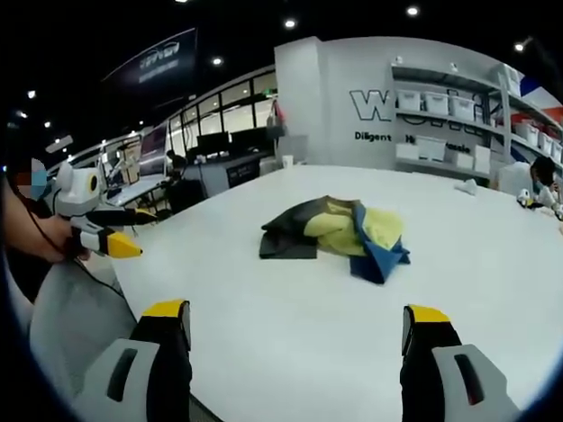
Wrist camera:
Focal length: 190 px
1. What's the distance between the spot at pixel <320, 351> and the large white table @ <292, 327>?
5.0cm
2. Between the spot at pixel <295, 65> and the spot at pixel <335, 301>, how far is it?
307.7cm
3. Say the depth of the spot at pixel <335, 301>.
23.6cm
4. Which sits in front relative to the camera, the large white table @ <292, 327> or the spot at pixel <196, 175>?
the large white table @ <292, 327>
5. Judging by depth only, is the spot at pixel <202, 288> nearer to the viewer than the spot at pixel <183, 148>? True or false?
true
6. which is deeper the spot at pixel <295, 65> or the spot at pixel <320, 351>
the spot at pixel <295, 65>
